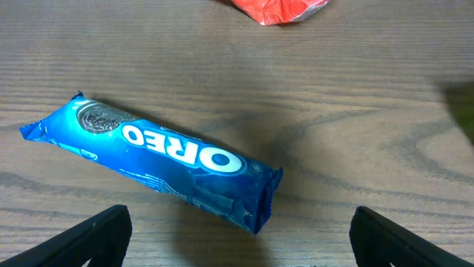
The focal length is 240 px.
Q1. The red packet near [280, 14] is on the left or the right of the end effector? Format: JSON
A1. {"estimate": "right"}

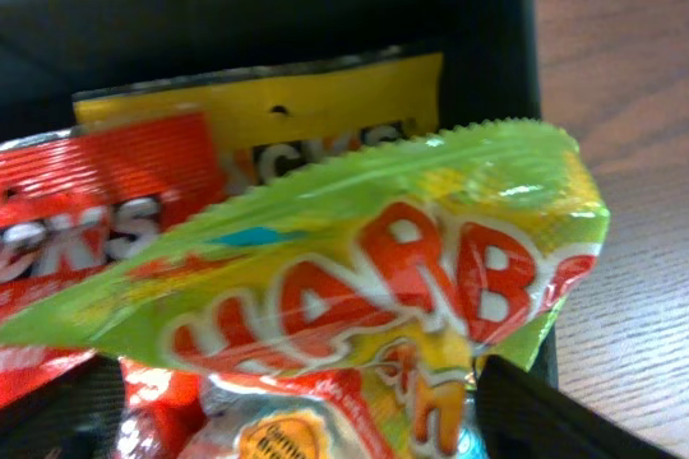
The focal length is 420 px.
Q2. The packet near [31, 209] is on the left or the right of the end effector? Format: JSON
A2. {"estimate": "left"}

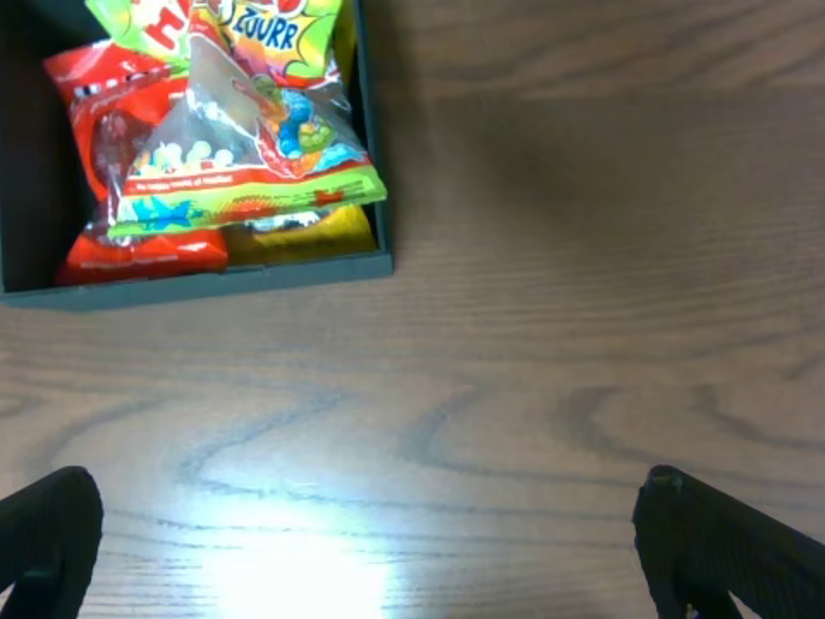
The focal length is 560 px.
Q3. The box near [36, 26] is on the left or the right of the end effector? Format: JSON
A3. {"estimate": "left"}

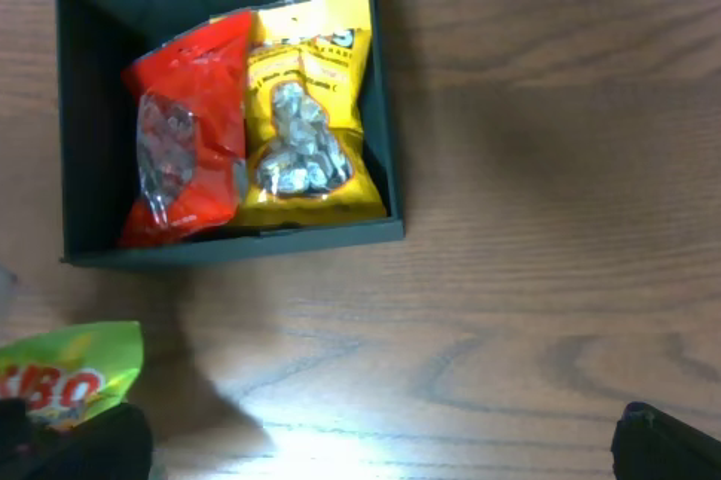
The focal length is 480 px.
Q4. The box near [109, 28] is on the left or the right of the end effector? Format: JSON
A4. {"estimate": "left"}

